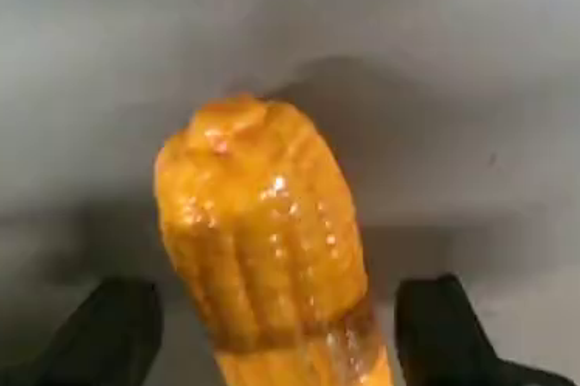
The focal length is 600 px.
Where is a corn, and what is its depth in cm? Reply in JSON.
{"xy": [259, 230], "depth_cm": 12.6}
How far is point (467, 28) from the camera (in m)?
0.152
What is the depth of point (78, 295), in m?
0.186
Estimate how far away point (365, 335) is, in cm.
14.4
